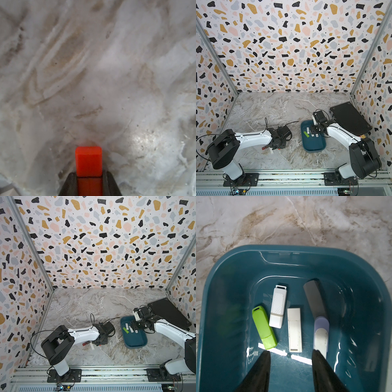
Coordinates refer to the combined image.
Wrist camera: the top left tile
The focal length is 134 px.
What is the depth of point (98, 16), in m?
0.071
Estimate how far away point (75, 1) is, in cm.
7.0
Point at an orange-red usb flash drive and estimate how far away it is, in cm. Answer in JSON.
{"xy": [89, 160], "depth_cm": 8.2}
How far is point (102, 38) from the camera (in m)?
0.073
